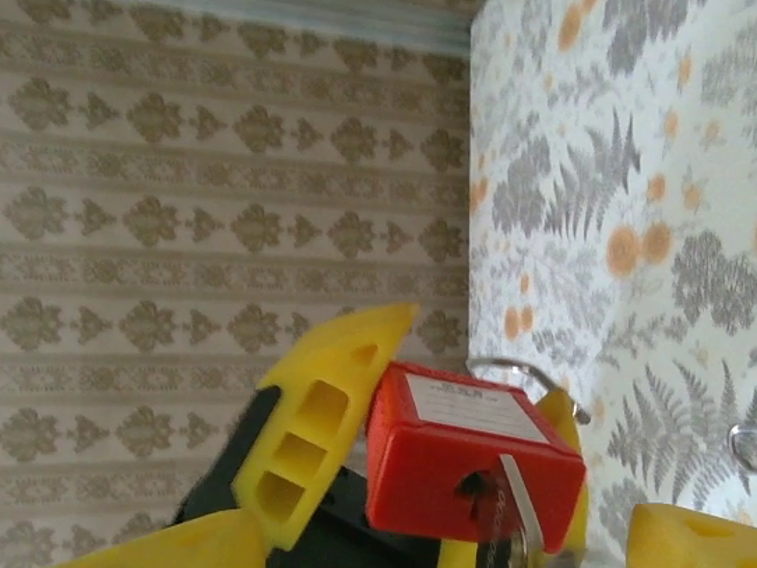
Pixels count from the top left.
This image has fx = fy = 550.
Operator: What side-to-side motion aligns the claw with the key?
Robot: The TCP must translate sideways to align with the key, by 1.0 centimetres right.
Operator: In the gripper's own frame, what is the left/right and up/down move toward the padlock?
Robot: Centering the claw on the padlock means moving it 0.5 centimetres right and 0.8 centimetres up.
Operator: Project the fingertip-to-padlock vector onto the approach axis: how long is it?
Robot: Depth-wise, along the approach, the padlock lies in front of the fingers by 0.9 centimetres.
